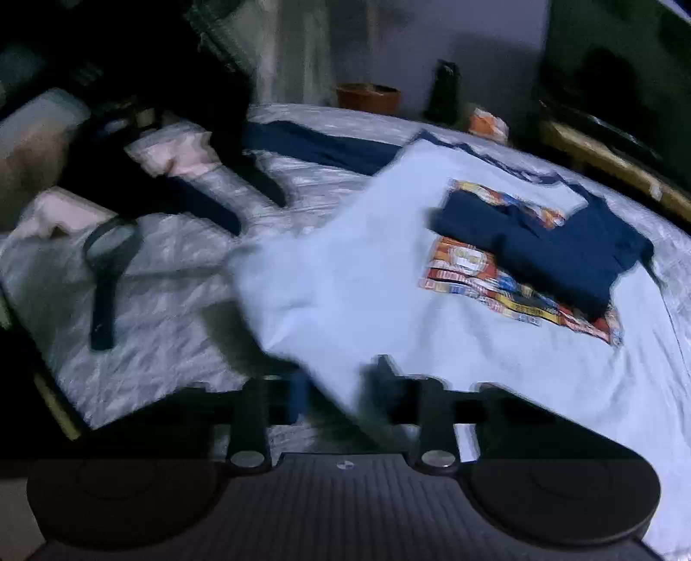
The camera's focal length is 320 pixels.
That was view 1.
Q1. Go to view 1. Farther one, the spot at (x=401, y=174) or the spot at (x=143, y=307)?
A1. spot at (x=401, y=174)

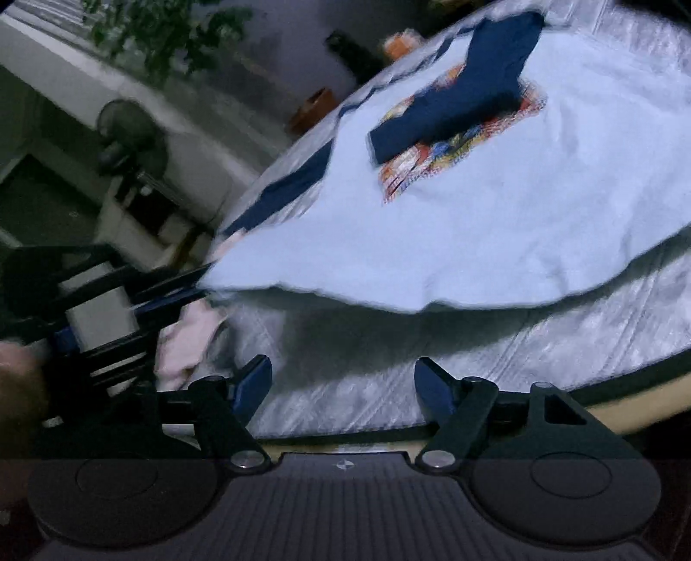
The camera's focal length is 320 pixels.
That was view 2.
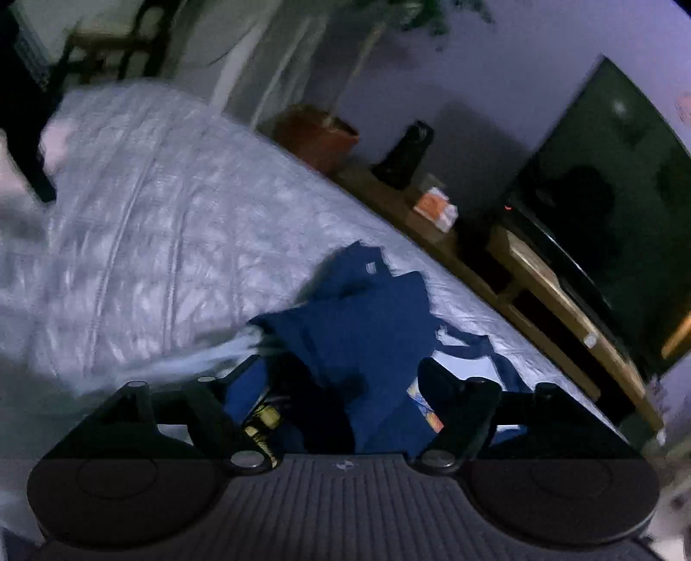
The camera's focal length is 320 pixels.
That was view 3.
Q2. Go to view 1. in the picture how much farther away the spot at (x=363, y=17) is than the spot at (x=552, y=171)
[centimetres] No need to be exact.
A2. 59

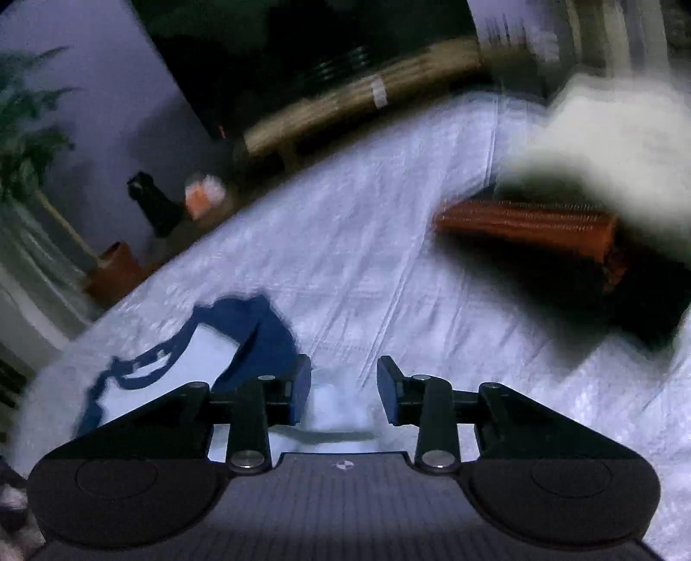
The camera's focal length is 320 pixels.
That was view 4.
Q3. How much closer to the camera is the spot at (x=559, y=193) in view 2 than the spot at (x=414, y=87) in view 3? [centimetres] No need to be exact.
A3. 86

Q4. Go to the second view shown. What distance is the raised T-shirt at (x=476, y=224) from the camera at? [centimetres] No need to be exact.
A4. 19

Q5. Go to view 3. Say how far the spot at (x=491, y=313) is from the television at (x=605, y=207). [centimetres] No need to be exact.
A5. 71

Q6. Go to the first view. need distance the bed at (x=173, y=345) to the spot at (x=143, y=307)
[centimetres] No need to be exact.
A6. 5

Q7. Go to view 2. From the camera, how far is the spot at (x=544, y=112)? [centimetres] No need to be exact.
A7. 19

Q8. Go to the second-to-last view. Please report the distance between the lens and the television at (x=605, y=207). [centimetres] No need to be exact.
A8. 72

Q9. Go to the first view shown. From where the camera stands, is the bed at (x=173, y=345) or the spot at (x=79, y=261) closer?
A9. bed at (x=173, y=345)

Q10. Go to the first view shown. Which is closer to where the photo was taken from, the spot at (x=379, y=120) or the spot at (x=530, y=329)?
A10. spot at (x=530, y=329)

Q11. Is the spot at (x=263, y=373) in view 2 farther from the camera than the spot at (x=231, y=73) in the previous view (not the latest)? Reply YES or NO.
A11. NO

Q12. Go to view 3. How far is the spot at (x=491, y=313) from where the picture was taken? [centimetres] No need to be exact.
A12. 41

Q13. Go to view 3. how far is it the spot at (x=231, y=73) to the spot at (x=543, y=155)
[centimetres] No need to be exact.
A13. 101

